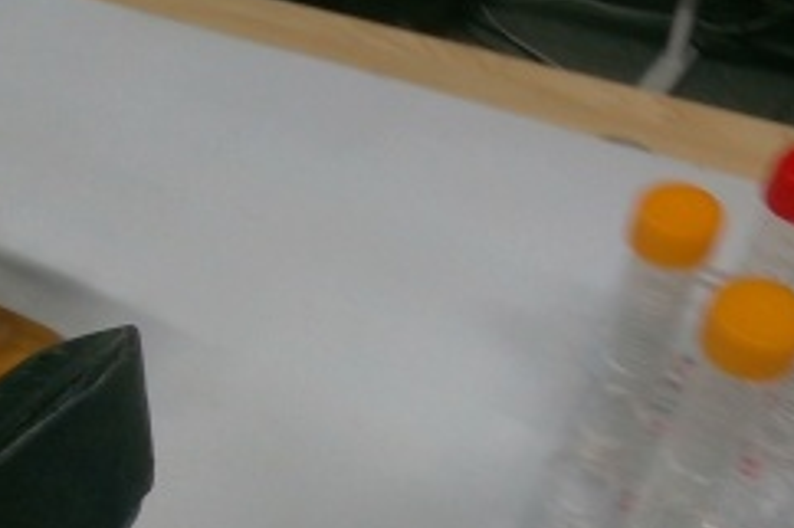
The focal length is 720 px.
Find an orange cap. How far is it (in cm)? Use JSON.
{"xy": [677, 221], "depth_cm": 16.4}
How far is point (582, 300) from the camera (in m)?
0.313
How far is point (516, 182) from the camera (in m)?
0.371
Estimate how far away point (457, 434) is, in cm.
26.7
